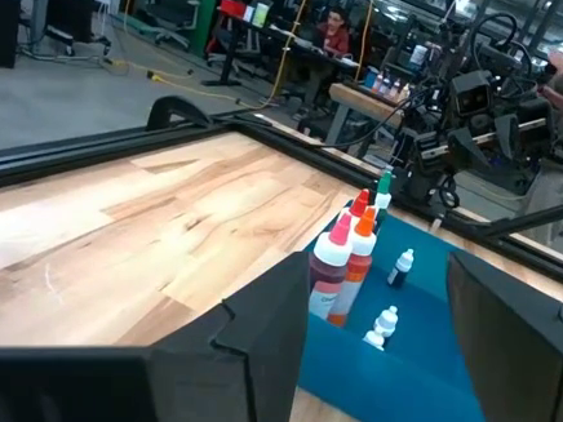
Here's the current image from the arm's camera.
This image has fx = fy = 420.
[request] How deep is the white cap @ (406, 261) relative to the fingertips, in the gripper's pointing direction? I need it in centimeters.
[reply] 33.2 centimeters
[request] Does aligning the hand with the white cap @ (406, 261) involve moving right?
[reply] yep
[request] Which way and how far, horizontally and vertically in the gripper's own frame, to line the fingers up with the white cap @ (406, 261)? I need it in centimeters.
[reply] right 6.0 centimeters, then down 17.6 centimeters
